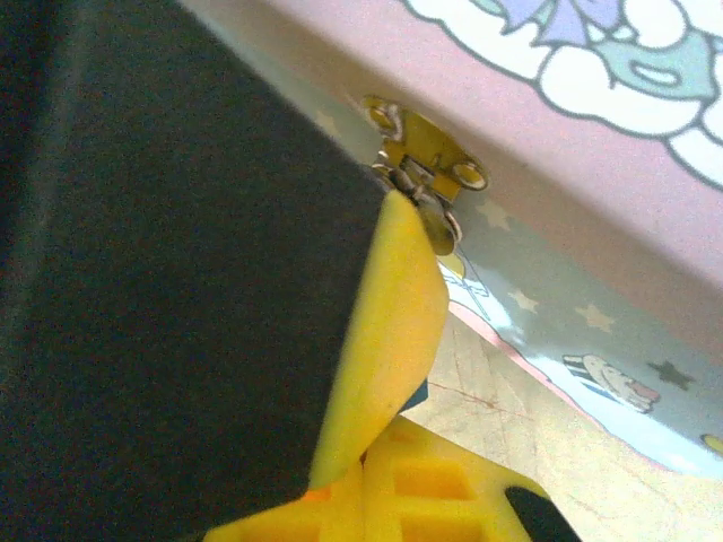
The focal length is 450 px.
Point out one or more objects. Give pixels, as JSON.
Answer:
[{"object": "tin", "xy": [588, 304]}]

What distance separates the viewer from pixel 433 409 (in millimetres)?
154

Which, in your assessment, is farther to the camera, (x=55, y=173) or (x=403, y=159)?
(x=403, y=159)

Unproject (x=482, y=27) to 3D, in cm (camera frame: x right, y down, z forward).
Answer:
(1.5, -2.8, 5.1)

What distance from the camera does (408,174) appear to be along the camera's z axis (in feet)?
0.235

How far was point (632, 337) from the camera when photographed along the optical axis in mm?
67

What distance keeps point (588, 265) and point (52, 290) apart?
0.061m

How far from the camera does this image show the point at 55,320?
36 mm

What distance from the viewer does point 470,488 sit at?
0.064 m

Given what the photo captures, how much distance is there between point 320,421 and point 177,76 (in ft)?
0.122

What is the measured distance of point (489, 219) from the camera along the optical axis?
68mm

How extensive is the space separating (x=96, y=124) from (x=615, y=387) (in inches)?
3.81

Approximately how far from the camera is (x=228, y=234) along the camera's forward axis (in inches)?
1.62

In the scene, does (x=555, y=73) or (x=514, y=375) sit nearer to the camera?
(x=555, y=73)

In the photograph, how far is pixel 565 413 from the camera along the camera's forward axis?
14.4 cm

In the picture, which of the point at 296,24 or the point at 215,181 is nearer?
the point at 215,181

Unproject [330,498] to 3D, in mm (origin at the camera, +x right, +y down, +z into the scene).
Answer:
(-4, 31, 61)

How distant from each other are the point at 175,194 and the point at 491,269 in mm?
59
